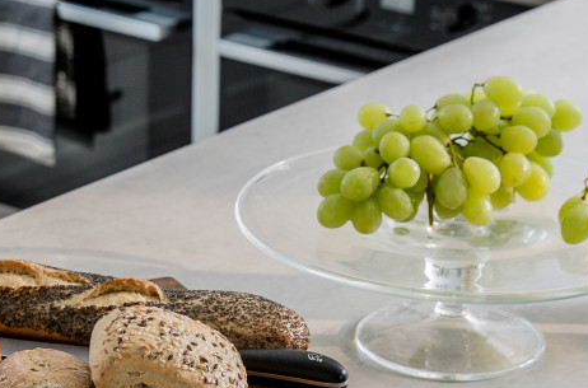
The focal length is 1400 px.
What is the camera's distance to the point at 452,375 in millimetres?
1024

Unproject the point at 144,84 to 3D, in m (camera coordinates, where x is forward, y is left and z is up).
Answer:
(2.58, 0.28, 0.20)

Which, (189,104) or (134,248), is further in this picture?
(189,104)

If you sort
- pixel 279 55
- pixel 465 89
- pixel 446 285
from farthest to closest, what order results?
pixel 279 55, pixel 465 89, pixel 446 285

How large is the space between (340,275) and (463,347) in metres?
0.15

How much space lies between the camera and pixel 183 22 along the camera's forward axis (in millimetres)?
2498

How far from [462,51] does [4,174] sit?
1.43 meters

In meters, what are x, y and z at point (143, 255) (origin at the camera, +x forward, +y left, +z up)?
(1.18, 0.13, -0.05)

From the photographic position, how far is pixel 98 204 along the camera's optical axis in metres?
1.29

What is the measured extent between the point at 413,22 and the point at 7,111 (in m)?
0.87

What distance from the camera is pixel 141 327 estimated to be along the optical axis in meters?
0.87

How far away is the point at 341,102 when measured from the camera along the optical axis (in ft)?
5.04

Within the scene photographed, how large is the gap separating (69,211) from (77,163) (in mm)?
1469

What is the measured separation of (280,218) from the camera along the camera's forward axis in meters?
1.06

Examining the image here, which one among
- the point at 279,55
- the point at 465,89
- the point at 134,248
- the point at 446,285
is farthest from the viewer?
the point at 279,55

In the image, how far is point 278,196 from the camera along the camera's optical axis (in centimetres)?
110

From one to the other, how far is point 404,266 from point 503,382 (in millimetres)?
120

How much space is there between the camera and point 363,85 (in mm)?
1574

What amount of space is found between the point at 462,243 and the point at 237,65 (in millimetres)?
1491

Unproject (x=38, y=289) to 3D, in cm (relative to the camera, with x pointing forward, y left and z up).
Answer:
(101, 19, -7)

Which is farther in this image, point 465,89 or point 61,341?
point 465,89

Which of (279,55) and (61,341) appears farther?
(279,55)

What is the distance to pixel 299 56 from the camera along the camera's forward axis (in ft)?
7.88
